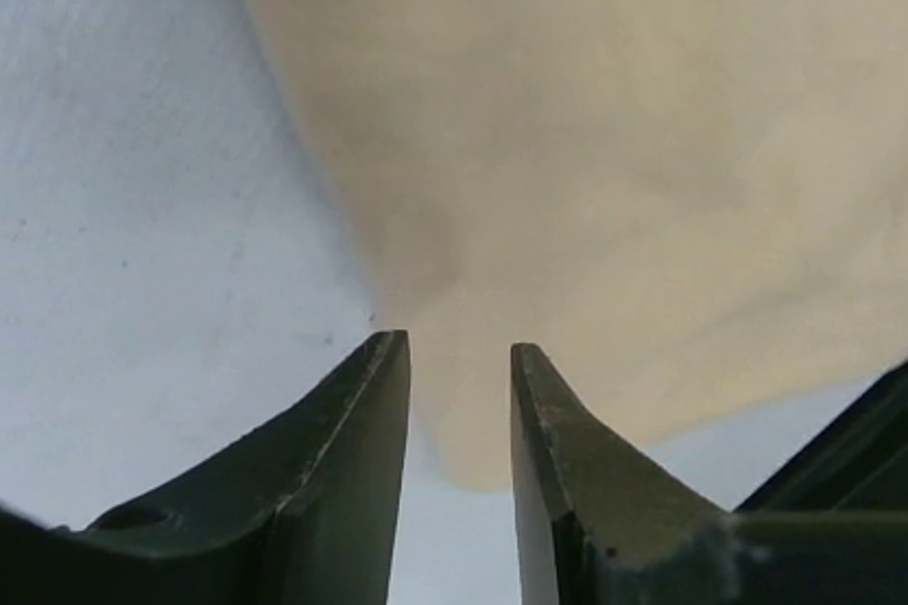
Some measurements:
The cloth at <679, 33> is positioned to the gripper's right.
Depth-wise, along the approach, the cloth at <679, 33> lies in front of the fingers by 6 centimetres.
